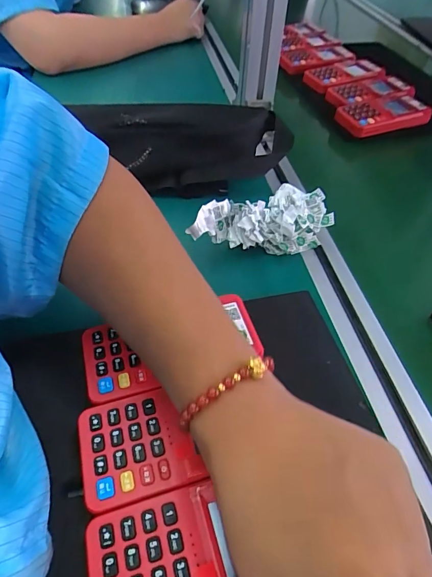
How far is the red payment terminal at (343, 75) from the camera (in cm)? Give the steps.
Edge pixels: (306, 84), (380, 67)
Physical span ≈ 12.1 cm
Span in pixels = √((380 - 306)² + (84 - 67)²) = 76 px
Focal length ≈ 390 px
Distance from the camera = focal length · physical span / span in pixels = 390 · 12.1 / 76 = 62.1 cm
